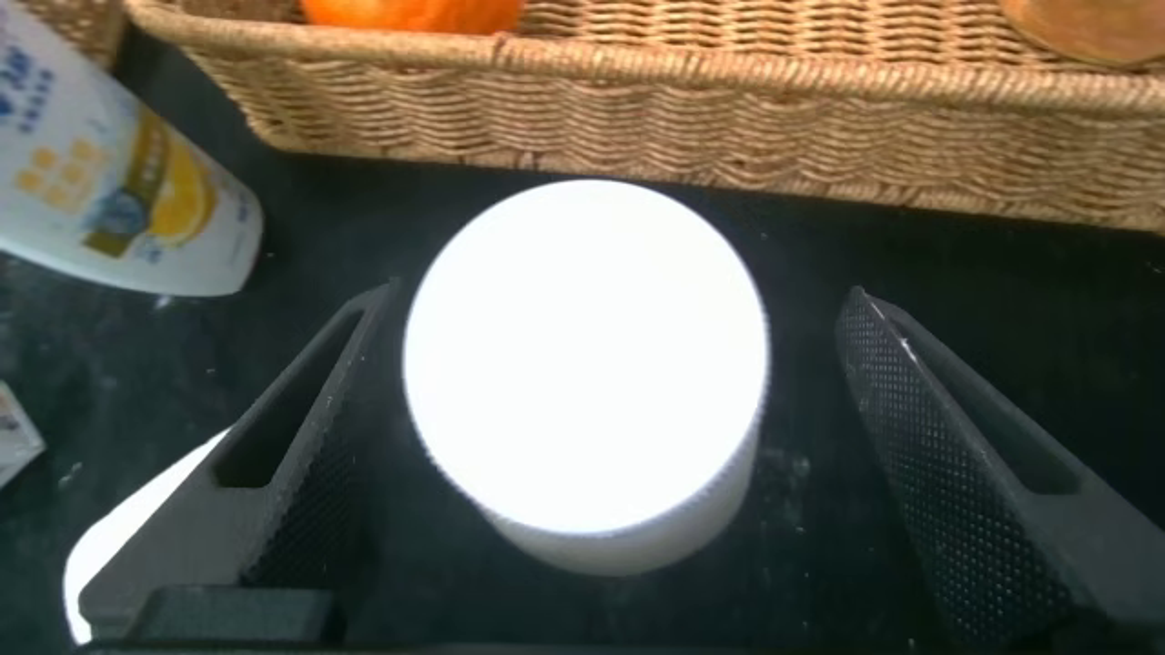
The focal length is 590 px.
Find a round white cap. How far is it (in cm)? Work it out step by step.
Position in the image: (583, 372)
Edge pixels: (404, 345), (763, 405)
Size in the image = √((763 − 404)² + (405 − 345)²) = 364 px
Physical size ≈ 4.1 cm
Distance from the camera = focal length × physical size / size in the image = 590 × 4.1 / 364 = 6.6 cm
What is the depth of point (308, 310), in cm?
22.8
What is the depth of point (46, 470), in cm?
22.2
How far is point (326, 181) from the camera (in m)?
0.24
